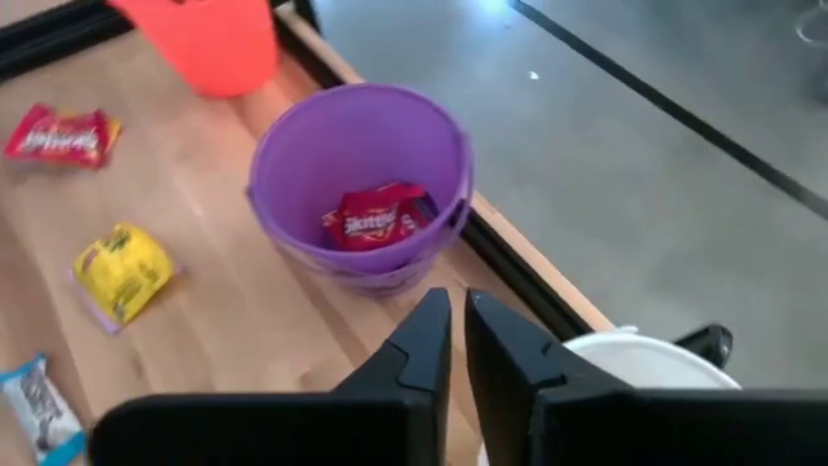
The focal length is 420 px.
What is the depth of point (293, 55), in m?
0.51
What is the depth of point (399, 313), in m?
0.35
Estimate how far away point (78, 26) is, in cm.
52.0
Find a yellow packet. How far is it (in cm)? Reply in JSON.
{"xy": [124, 266], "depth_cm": 35.4}
